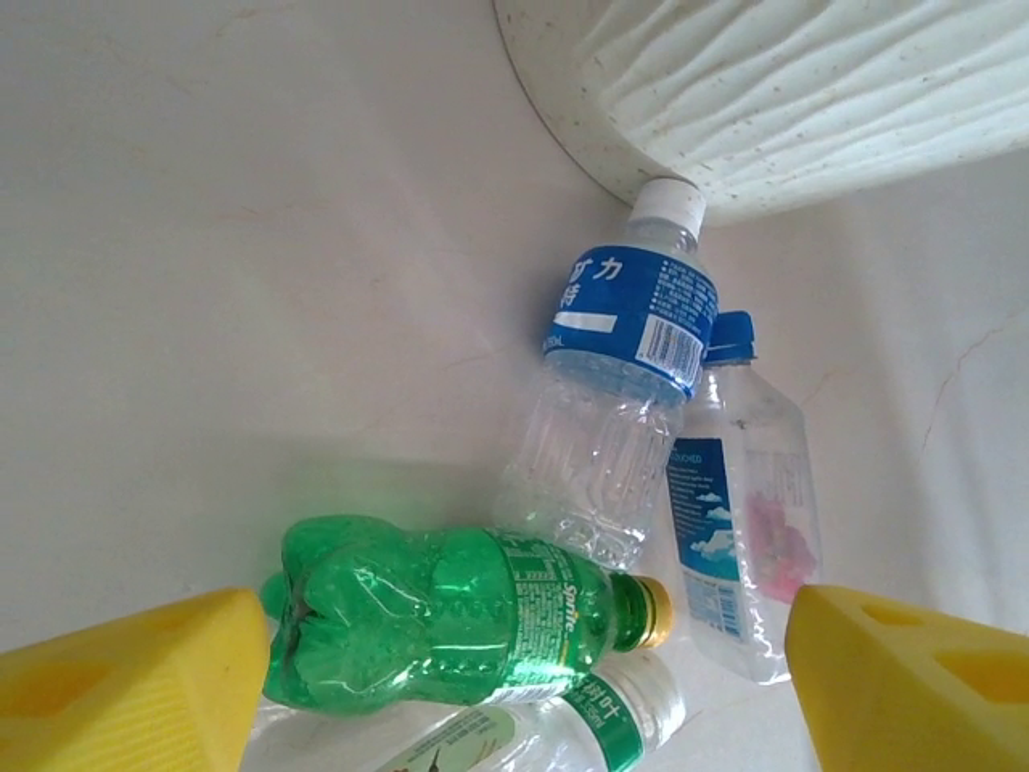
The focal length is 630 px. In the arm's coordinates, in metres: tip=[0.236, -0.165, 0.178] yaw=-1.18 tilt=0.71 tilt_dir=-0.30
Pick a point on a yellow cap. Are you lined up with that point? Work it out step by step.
Yellow cap: at (660, 602)
Spot straight below the gripper: (343, 526)
Error right in the image ≈ 0.135 m
Error up in the image ≈ -0.043 m
Image right, in the arm's axes = (cos(yaw), sin(yaw)) = (cos(-1.18), sin(-1.18)) = (0.381, -0.925)
Image up, in the arm's axes = (-sin(yaw), cos(yaw)) = (0.925, 0.381)
Move = error right × image right + error up × image up = 0.135 × (0.381, -0.925) + (-0.043) × (0.925, 0.381) = (0.012, -0.141) m
New position = tip + move = (0.236, -0.165) + (0.012, -0.141) = (0.248, -0.306) m
Distance to move = √(0.012² + (-0.141)²) = 0.142 m
Lined up (within 0.02 m)? 0.142 ≥ 0.02, so no
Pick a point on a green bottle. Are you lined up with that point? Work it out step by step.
Green bottle: at (452, 615)
Spot straight below the gripper: (343, 526)
Error right in the image ≈ 0.031 m
Error up in the image ≈ -0.028 m
Image right, in the arm's axes = (cos(yaw), sin(yaw)) = (cos(-1.18), sin(-1.18)) = (0.381, -0.925)
Image up, in the arm's axes = (-sin(yaw), cos(yaw)) = (0.925, 0.381)
Move = error right × image right + error up × image up = 0.031 × (0.381, -0.925) + (-0.028) × (0.925, 0.381) = (-0.014, -0.039) m
New position = tip + move = (0.236, -0.165) + (-0.014, -0.039) = (0.222, -0.204) m
Distance to move = √((-0.014)² + (-0.039)²) = 0.041 m
Lined up (within 0.02 m)? 0.041 ≥ 0.02, so no
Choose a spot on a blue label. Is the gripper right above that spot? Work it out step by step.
Blue label: at (637, 306)
Spot straight below the gripper: (343, 526)
Error right in the image ≈ 0.103 m
Error up in the image ≈ 0.075 m
Image right, in the arm's axes = (cos(yaw), sin(yaw)) = (cos(-1.18), sin(-1.18)) = (0.381, -0.925)
Image up, in the arm's axes = (-sin(yaw), cos(yaw)) = (0.925, 0.381)
Move = error right × image right + error up × image up = 0.103 × (0.381, -0.925) + 0.075 × (0.925, 0.381) = (0.109, -0.067) m
New position = tip + move = (0.236, -0.165) + (0.109, -0.067) = (0.345, -0.232) m
Distance to move = √(0.109² + (-0.067)²) = 0.128 m
Lined up (within 0.02 m)? 0.128 ≥ 0.02, so no
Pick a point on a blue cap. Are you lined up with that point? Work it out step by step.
Blue cap: at (730, 344)
Spot straight below the gripper: (343, 526)
Error right in the image ≈ 0.173 m
Error up in the image ≈ 0.067 m
Image right, in the arm's axes = (cos(yaw), sin(yaw)) = (cos(-1.18), sin(-1.18)) = (0.381, -0.925)
Image up, in the arm's axes = (-sin(yaw), cos(yaw)) = (0.925, 0.381)
Move = error right × image right + error up × image up = 0.173 × (0.381, -0.925) + 0.067 × (0.925, 0.381) = (0.128, -0.134) m
New position = tip + move = (0.236, -0.165) + (0.128, -0.134) = (0.364, -0.299) m
Distance to move = √(0.128² + (-0.134)²) = 0.185 m
Lined up (within 0.02 m)? 0.185 ≥ 0.02, so no
